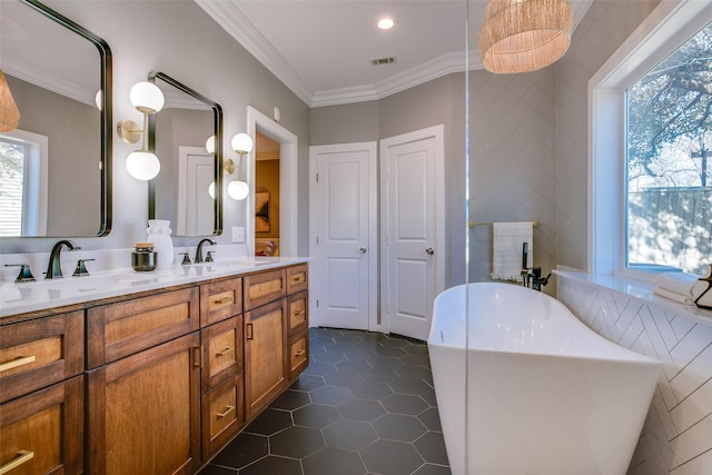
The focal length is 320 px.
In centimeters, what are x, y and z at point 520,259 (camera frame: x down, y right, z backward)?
(17, 122, -235)

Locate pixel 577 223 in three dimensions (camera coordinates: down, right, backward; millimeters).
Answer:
(-92, 1405, -2004)

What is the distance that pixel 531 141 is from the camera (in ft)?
7.16

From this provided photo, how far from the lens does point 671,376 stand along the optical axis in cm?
101

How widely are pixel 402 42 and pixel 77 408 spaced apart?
2.91 m

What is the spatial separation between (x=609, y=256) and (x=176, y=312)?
2.17 meters

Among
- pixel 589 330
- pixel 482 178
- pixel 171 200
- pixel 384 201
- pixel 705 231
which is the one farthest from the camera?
pixel 384 201

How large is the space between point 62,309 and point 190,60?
1676 millimetres

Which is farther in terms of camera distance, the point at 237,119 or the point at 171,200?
the point at 237,119

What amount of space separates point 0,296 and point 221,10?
2.07m

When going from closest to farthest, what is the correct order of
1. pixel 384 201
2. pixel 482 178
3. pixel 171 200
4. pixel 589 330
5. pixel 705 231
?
pixel 705 231 → pixel 589 330 → pixel 171 200 → pixel 482 178 → pixel 384 201

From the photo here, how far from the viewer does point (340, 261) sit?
351cm

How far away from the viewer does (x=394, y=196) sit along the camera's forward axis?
3.14m

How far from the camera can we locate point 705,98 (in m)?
1.15

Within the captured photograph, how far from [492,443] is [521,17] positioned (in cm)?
171

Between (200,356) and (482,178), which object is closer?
(200,356)

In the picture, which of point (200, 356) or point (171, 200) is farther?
point (171, 200)

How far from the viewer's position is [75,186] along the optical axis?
1286mm

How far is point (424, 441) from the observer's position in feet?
5.24

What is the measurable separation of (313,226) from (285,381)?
1.88 m

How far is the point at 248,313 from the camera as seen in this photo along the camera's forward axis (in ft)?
5.32

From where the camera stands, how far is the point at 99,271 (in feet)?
4.49

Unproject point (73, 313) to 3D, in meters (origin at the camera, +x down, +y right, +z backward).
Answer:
(0.20, -0.75, -0.85)
